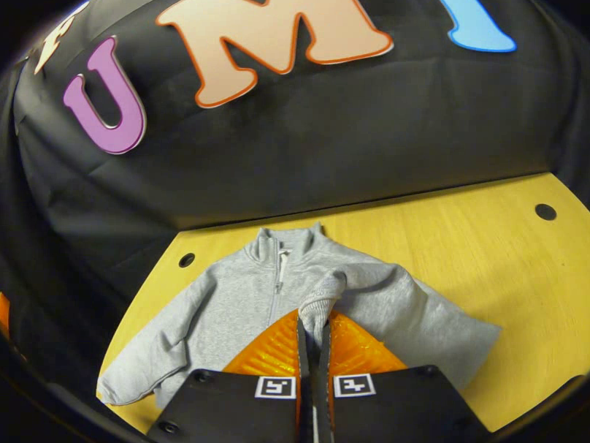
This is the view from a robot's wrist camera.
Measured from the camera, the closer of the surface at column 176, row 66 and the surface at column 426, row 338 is the surface at column 426, row 338.
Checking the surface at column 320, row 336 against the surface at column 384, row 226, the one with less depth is the surface at column 320, row 336.
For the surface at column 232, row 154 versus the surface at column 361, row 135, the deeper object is the surface at column 232, row 154.
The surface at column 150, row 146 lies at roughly 447 mm from the camera.
